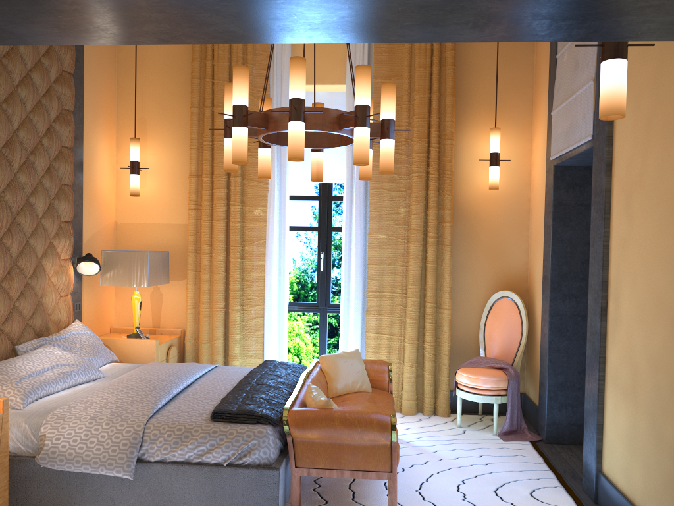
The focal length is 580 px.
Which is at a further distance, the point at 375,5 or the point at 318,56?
the point at 318,56

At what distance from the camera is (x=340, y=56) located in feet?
17.7

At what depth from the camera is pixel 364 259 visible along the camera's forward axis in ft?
17.6

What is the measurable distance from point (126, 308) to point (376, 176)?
2.71m

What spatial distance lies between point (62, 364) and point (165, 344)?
1309 mm

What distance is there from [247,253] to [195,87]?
5.19ft

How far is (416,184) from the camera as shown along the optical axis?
5158 mm

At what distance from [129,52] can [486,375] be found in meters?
4.40

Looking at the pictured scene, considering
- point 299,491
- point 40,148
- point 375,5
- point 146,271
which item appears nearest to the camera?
point 375,5

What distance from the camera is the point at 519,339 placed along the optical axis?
5.04m

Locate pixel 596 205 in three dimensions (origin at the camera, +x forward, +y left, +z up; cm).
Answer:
(356, -158, 36)

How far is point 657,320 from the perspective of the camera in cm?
282

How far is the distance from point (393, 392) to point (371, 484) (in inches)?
65.6

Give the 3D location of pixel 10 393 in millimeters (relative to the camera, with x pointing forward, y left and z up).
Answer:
(3365, 1880, -736)

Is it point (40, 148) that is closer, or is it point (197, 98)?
point (40, 148)

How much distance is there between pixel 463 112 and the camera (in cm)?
533

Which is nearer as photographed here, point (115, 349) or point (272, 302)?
point (115, 349)

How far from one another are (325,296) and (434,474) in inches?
88.9

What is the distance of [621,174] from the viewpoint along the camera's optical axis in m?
3.29

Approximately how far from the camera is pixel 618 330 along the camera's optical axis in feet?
10.8

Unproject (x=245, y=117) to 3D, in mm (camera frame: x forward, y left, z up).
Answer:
(3215, 502, 813)

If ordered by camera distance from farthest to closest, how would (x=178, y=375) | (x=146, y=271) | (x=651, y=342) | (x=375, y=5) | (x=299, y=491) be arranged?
1. (x=146, y=271)
2. (x=178, y=375)
3. (x=299, y=491)
4. (x=651, y=342)
5. (x=375, y=5)

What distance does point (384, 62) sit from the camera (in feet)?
17.1
